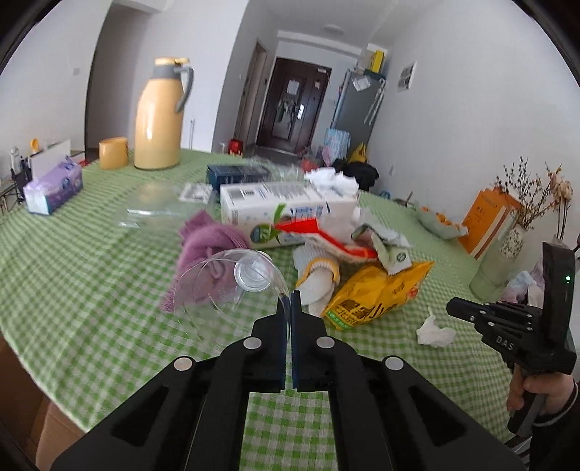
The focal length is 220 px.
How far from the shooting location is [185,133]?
100.01 inches

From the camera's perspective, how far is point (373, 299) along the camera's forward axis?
0.200m

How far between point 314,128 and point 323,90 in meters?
0.903

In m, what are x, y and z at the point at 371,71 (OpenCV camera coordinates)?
(1.174, -2.412, 2.275)

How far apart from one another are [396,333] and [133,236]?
39.0cm

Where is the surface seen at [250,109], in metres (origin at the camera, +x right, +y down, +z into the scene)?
(-0.691, -2.534, 3.657)

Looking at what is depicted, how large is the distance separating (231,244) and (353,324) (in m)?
0.156

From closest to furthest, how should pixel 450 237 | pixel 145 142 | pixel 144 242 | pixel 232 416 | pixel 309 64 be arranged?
pixel 232 416 → pixel 144 242 → pixel 145 142 → pixel 450 237 → pixel 309 64

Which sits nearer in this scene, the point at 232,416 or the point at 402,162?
the point at 232,416

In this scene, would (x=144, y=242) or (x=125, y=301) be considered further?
(x=144, y=242)

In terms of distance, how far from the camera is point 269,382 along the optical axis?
65 millimetres

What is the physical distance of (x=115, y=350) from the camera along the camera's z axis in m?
0.144

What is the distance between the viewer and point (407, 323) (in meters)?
0.264

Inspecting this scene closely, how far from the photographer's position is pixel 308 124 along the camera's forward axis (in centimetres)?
432.2

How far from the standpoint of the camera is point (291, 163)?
391.1cm

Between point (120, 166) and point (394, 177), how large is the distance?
193.7 centimetres

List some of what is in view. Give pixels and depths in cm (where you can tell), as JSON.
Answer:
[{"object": "clear plastic bottle", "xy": [217, 290]}, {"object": "white carton", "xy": [286, 214], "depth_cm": 30.3}, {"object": "green checked table", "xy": [90, 290]}, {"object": "purple cloth", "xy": [210, 243], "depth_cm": 20.8}, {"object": "yellow thermos", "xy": [159, 116], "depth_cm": 42.9}, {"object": "tissue box", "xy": [52, 188]}]

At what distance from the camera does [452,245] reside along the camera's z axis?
585 mm
